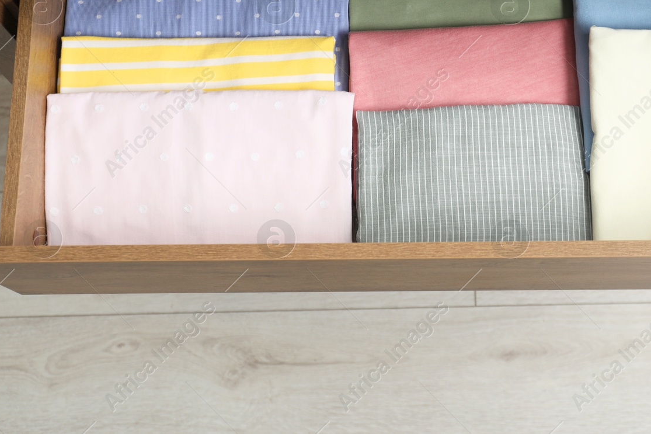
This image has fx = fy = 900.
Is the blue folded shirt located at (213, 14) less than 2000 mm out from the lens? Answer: Yes.
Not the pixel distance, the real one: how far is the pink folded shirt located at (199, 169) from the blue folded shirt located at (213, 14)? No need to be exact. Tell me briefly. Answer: Looks like 150 mm.
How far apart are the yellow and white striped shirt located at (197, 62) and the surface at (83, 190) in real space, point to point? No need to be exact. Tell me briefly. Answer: roughly 144 mm
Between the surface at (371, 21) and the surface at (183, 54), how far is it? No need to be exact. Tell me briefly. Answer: roughly 170 mm
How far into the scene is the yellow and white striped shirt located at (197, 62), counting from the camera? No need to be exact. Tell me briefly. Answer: Maybe 787 mm.
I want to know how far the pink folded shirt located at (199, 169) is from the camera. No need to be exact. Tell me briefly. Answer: Roughly 749 mm from the viewpoint.
